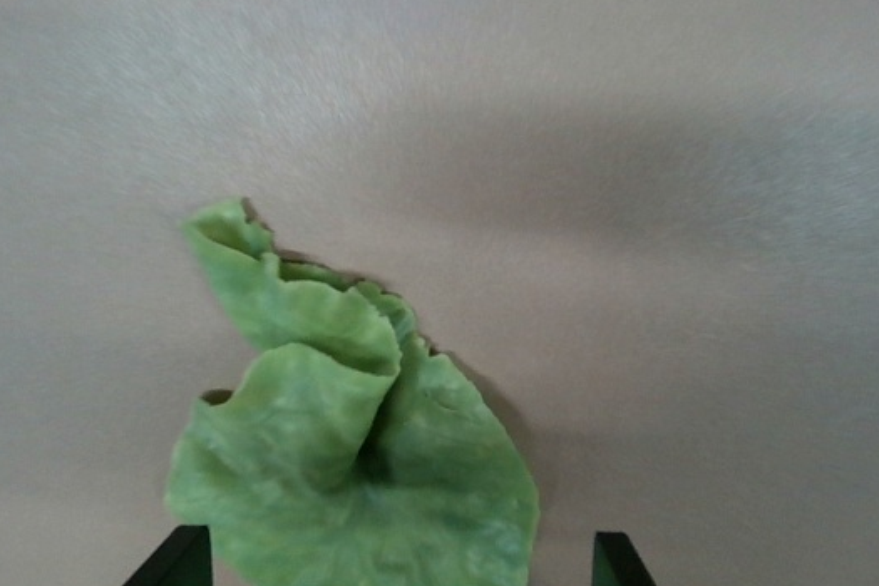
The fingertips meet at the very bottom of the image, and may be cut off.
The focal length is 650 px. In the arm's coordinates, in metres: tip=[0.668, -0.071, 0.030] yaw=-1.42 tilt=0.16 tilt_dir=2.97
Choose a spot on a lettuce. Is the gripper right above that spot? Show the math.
Lettuce: pixel (359, 484)
Going straight down, the gripper lands at: (415, 497)
Error right in the image ≈ -0.017 m
Error up in the image ≈ 0.004 m
Image right, in the arm's axes = (cos(yaw), sin(yaw)) = (cos(-1.42), sin(-1.42)) = (0.150, -0.989)
Image up, in the arm's axes = (-sin(yaw), cos(yaw)) = (0.989, 0.150)
Move = error right · image right + error up · image up = -0.017 · (0.150, -0.989) + 0.004 · (0.989, 0.150) = (0.001, 0.017) m
Target = tip + move = (0.668, -0.071) + (0.001, 0.017) = (0.669, -0.054) m
Distance to move = √(0.001² + 0.017²) = 0.017 m
Lined up (within 0.02 m)? 0.017 < 0.02, so yes
